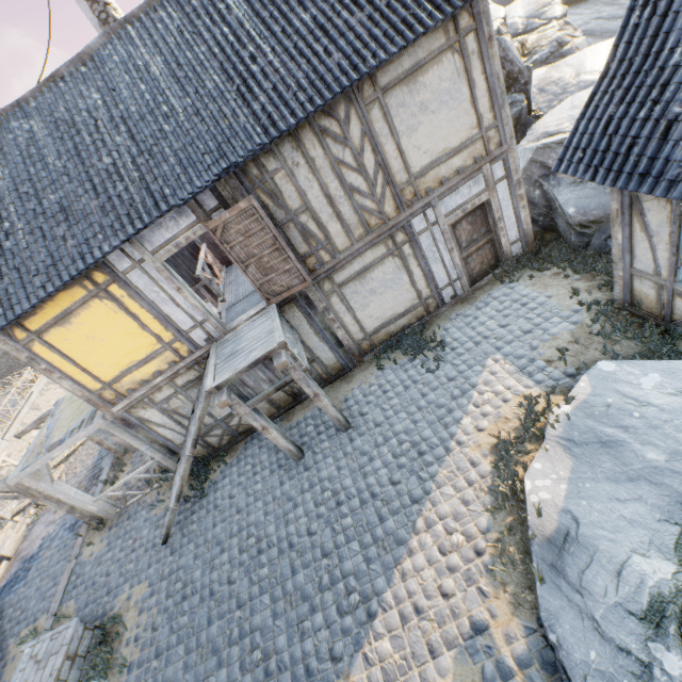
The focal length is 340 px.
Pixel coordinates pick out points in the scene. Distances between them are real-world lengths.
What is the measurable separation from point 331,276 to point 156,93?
4966 millimetres

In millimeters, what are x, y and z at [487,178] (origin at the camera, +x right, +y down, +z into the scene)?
(3419, -3792, 7957)

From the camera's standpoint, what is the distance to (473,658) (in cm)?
454

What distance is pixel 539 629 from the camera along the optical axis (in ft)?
14.5

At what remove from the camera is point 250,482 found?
8.74 metres

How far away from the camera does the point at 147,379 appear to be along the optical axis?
27.4 feet

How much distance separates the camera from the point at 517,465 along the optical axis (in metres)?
5.91

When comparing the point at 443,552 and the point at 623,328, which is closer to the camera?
the point at 443,552

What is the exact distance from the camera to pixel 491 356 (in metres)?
7.74

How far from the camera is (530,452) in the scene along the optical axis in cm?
586

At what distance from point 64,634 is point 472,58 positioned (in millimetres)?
14616

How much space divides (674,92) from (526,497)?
5.81 metres

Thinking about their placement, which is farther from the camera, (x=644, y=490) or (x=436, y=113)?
(x=436, y=113)

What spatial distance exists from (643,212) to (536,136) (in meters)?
5.66

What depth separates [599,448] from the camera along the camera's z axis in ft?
16.9

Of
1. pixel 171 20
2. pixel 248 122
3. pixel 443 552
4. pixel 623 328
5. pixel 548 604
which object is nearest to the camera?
pixel 548 604

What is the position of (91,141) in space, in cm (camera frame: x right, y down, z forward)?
(-499, -399, 681)

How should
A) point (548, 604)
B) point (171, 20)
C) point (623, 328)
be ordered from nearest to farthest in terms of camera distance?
point (548, 604) → point (623, 328) → point (171, 20)

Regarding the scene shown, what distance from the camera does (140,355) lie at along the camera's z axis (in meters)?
8.00

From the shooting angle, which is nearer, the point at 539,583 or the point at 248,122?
the point at 539,583

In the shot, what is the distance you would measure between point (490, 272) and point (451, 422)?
458 centimetres

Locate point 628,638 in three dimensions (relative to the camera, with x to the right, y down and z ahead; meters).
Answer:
(3.10, 3.21, 3.68)

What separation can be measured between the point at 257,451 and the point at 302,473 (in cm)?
192
